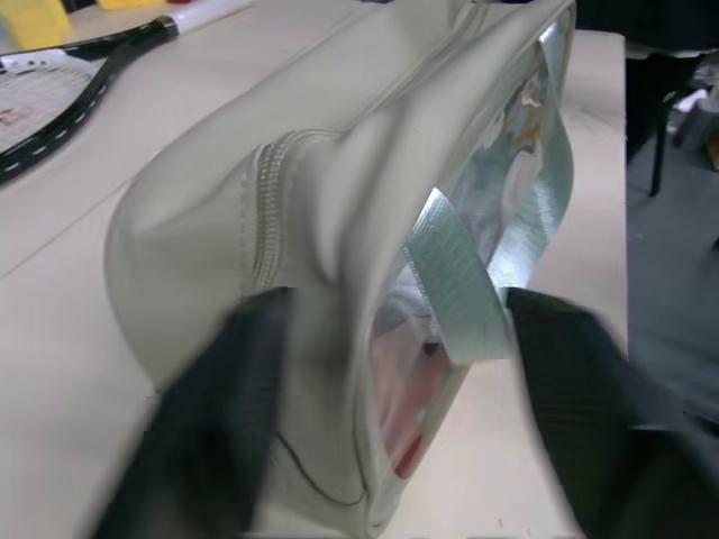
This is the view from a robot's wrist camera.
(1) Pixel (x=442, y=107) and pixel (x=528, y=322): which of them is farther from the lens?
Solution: pixel (x=442, y=107)
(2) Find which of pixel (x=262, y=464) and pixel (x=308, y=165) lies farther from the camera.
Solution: pixel (x=308, y=165)
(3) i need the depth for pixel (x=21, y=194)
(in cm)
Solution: approximately 33.8 cm
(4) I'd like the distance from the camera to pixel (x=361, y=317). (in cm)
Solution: approximately 9.5 cm
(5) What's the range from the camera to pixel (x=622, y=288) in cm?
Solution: approximately 27.6 cm
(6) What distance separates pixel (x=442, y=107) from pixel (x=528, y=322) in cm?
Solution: approximately 6.1 cm
